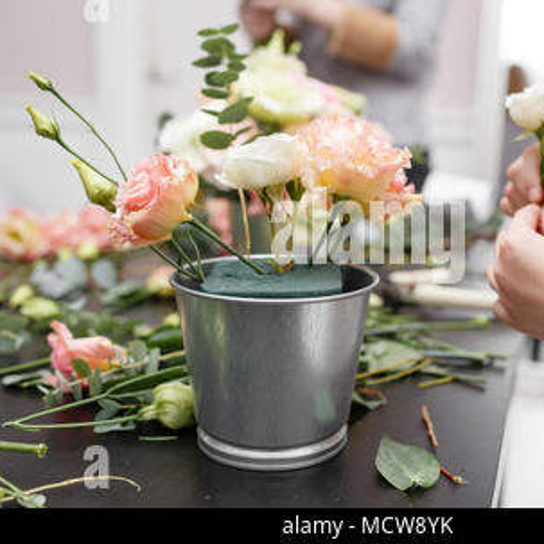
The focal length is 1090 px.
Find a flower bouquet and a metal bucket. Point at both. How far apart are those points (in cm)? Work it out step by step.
Flower bouquet: at (273, 297), depth ≈ 68.3 cm
Metal bucket: at (273, 370), depth ≈ 67.8 cm
Difference across the image ≈ 4.6 cm
Depth difference = 68.3 - 67.8 = 0.5 cm
Straight-line distance = √(difference across the image² + depth difference²) = √(4.6² + 0.5²) = 4.6 cm
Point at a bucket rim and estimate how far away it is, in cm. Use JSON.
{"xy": [273, 300], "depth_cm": 66.3}
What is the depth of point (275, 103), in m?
0.91
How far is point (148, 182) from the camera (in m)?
0.65
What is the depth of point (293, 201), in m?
0.70
